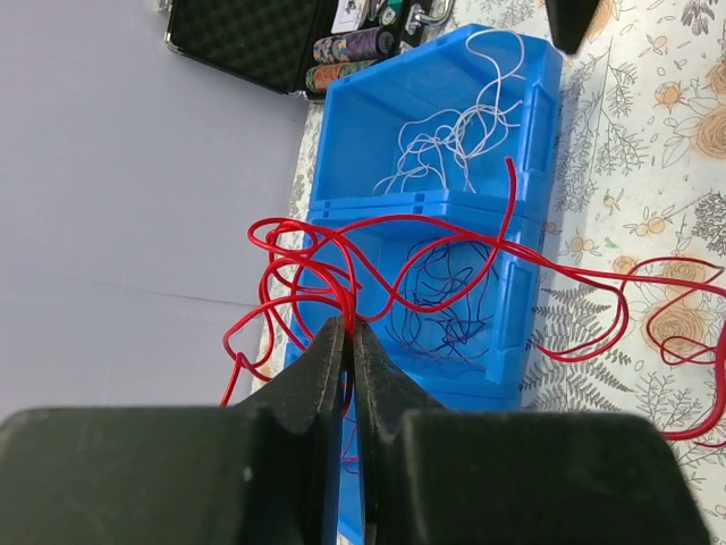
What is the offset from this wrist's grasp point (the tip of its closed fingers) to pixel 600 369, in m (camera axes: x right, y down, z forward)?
(0.201, 0.057, 0.209)

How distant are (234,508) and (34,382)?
71.8 cm

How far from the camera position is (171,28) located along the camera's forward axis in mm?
619

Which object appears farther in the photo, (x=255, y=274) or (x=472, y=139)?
(x=255, y=274)

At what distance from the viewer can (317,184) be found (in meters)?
0.506

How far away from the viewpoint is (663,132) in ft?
1.135

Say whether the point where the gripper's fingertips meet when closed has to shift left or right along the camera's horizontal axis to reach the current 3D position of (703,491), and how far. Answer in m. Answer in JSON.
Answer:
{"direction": "right", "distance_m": 0.026}

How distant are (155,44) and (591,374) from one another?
68.6 cm

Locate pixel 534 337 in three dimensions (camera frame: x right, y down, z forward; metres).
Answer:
(0.165, 0.056, 0.404)

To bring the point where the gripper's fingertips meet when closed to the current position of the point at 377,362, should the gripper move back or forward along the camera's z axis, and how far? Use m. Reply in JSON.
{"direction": "back", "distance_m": 0.046}

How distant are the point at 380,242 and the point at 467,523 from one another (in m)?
0.530

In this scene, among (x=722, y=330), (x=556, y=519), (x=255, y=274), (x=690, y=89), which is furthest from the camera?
(x=255, y=274)

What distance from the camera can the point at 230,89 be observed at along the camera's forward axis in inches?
27.61

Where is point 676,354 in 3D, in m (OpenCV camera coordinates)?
(0.235, 0.057, 0.320)

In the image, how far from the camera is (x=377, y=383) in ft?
0.297

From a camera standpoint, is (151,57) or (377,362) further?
(151,57)

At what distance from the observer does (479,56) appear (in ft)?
1.274

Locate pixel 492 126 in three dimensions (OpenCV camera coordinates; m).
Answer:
(0.145, -0.157, 0.463)

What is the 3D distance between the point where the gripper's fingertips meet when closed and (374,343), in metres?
0.032

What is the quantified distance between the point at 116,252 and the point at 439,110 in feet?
1.595

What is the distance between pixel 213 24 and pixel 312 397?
2.343ft

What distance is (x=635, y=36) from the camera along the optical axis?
1.215ft

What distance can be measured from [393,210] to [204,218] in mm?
408

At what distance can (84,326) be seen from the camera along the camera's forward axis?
627 mm

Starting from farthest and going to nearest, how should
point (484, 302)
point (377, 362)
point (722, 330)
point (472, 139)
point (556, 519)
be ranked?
1. point (472, 139)
2. point (484, 302)
3. point (722, 330)
4. point (377, 362)
5. point (556, 519)

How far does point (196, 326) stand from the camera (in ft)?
2.377

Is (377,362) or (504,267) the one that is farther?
(504,267)
